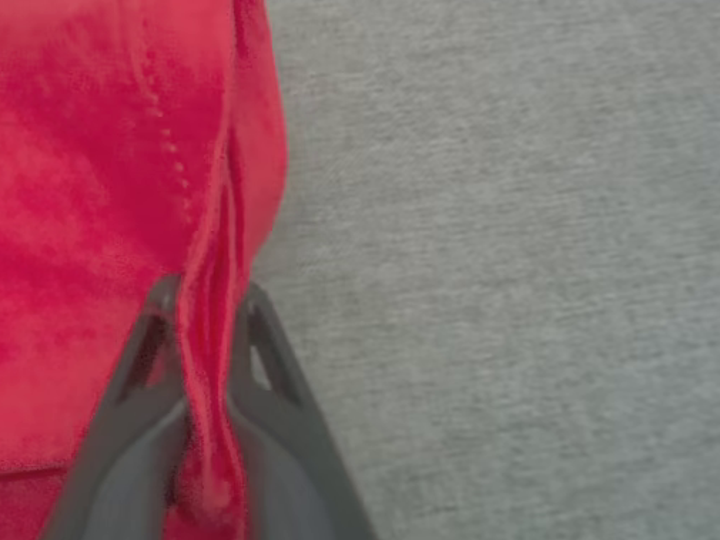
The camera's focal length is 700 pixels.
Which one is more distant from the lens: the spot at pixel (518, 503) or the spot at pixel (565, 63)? the spot at pixel (565, 63)
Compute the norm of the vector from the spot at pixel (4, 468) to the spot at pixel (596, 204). approx. 11.0 cm
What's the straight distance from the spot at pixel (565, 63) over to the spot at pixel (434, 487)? approx. 8.7 cm
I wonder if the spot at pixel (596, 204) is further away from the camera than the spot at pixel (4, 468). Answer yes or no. yes
